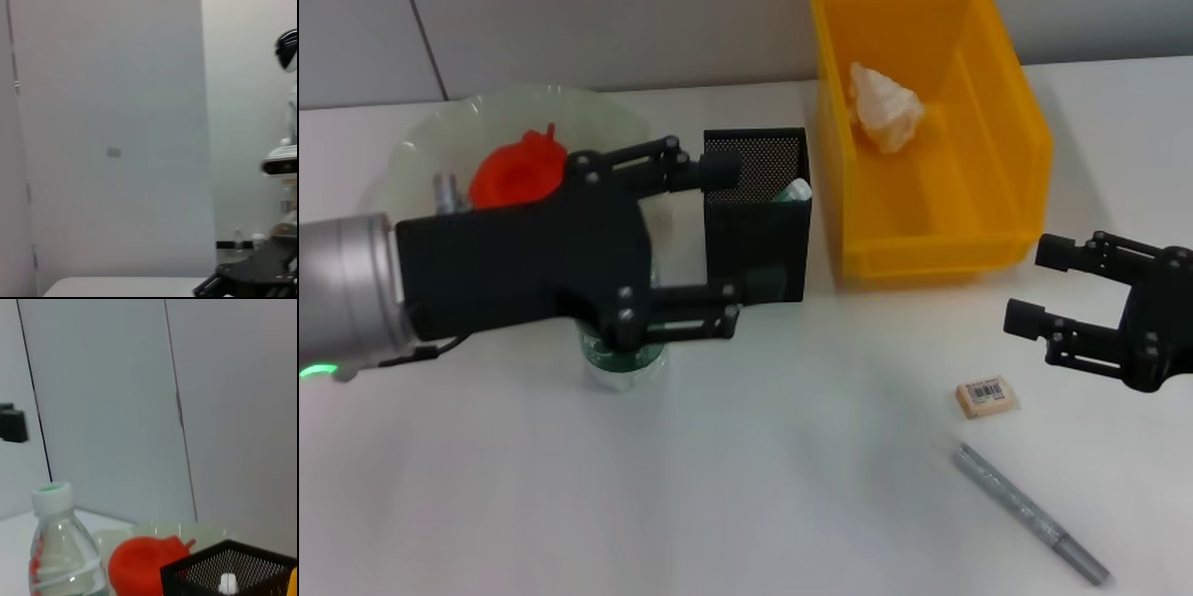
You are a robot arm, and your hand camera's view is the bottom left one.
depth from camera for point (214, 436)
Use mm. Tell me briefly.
Point (214, 436) sits about 659 mm away.
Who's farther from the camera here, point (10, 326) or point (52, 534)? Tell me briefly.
Point (10, 326) is farther.
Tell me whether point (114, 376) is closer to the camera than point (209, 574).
No.
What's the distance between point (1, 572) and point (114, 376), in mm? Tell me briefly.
It's about 325 mm.
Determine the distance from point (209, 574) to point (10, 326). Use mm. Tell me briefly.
694 mm or so.
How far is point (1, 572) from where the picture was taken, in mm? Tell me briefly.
That's 718 mm.
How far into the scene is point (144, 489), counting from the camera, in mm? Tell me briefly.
801 mm.
